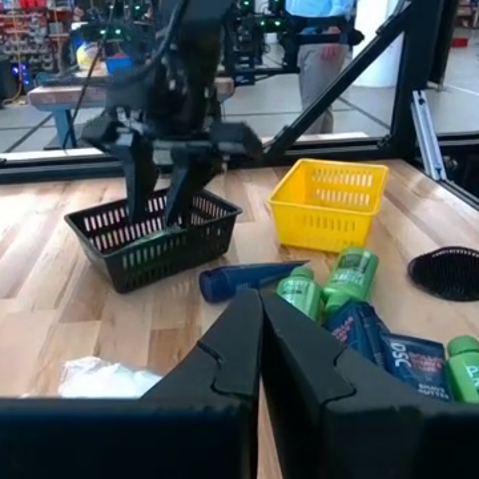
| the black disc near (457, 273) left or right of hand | right |
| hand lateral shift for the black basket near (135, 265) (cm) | 9.2 left |
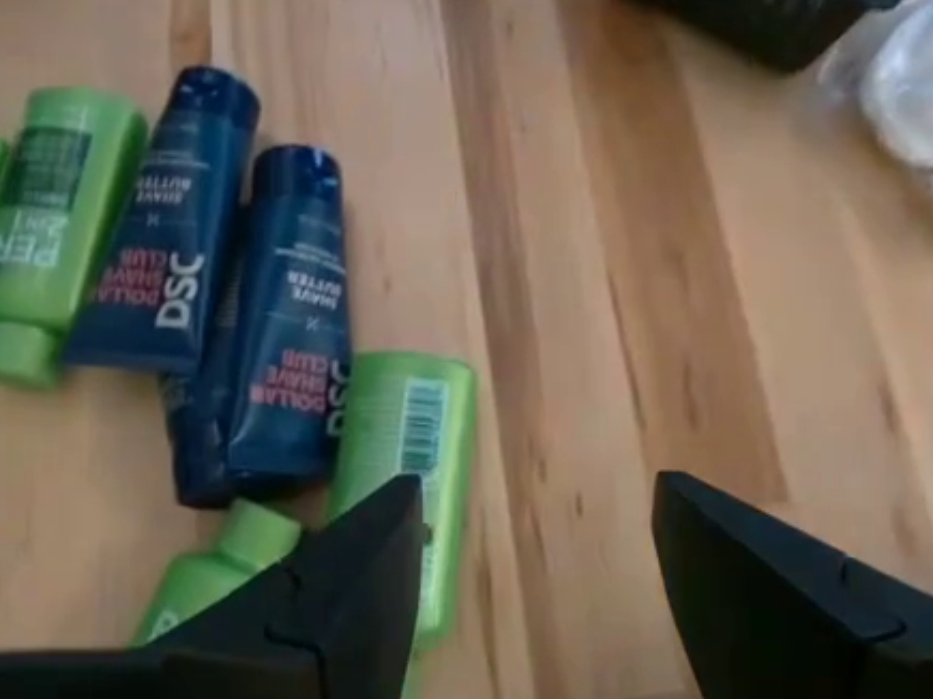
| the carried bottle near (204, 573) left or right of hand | left |
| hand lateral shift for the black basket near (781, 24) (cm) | 9.1 right |
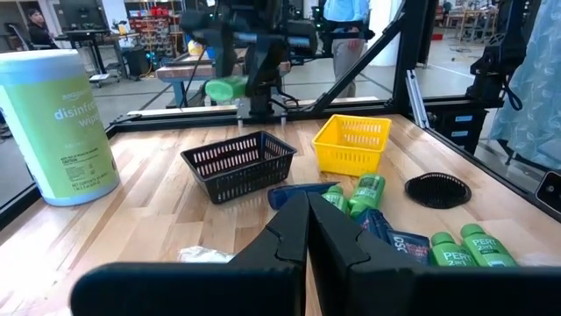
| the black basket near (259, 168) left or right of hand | left |
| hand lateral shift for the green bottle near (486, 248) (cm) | 19.4 right |
